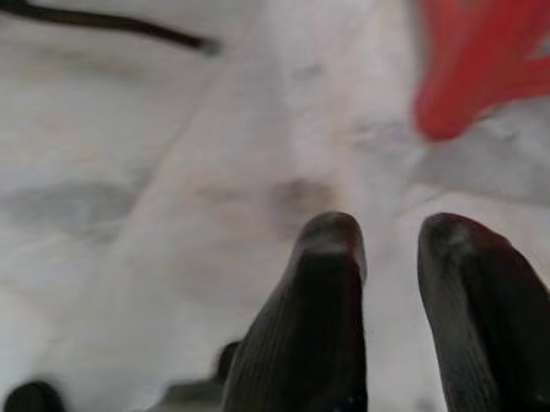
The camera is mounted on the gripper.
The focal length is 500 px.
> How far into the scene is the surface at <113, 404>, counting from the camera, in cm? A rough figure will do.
About 66 cm.
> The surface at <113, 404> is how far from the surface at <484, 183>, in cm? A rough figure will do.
Just about 58 cm.
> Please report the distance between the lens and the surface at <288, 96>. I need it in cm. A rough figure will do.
About 73 cm from the camera.
